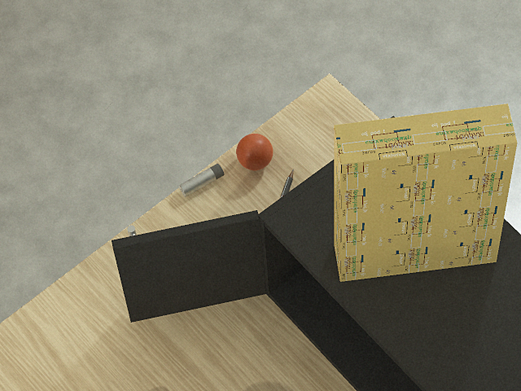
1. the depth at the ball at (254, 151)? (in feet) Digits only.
8.2
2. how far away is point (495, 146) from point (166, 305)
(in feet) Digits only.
2.2
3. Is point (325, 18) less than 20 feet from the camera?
Yes.
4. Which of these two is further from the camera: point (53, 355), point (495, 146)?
point (53, 355)
